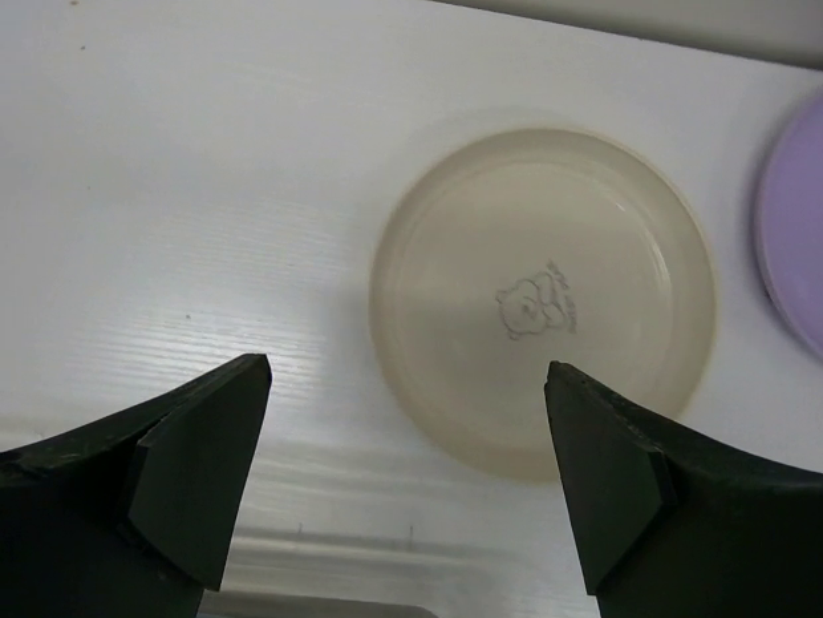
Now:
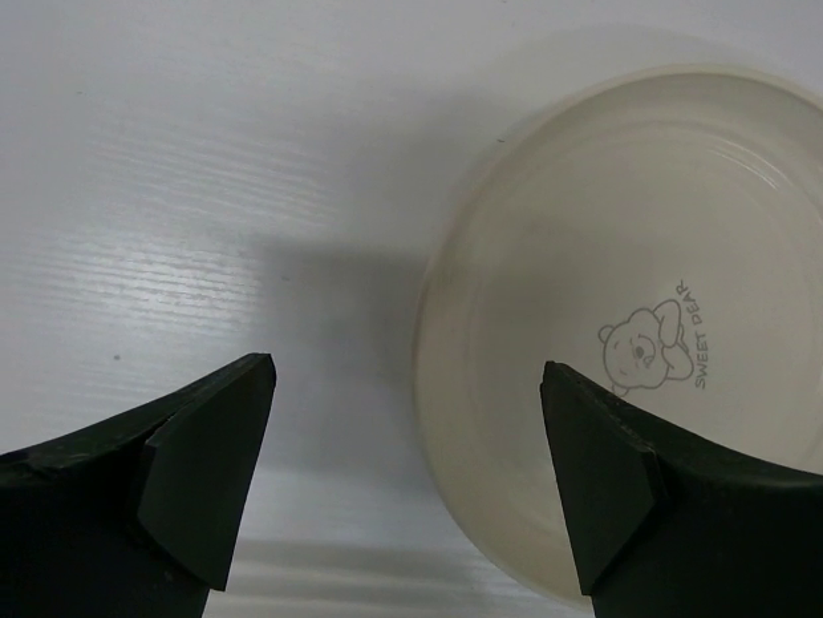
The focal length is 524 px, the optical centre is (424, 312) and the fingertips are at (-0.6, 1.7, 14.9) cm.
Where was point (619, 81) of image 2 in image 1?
[483, 138]
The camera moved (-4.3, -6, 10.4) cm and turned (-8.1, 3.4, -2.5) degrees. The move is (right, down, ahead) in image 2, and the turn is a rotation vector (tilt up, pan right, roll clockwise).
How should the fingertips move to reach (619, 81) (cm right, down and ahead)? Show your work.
Same point in image 1: (483, 138)
Lens distortion: small
Corrected for the turn = (483, 138) rotated by (8.1, -3.4, 2.5) degrees = (464, 55)
Shift in x = 464 - 619 = -155 px
Pixels from centre = 464 - 424 = 40 px
Depth = (focal length * move right - pixels from centre * move ahead) / shift = (524 * (-4.3) - 40 * 10.4) / (-155) = (-2253.2 - 416) / (-155) = -2669.2 / (-155) = 17.2 cm
Right of the camera = (x - centre x) * depth / focal length = (619 - 424) * 17.2 / 524 = 6.4 cm
Down from the camera = (y - centre y) * depth / focal length = (81 - 312) * 17.2 / 524 = -7.6 cm
Offset = (right, down, depth) - fingertips = (6.4, -7.6, 17.2) - (-0.6, 1.7, 14.9) = (7.0, -9.3, 2.3) cm
Would closing now pinch that exact spot? no
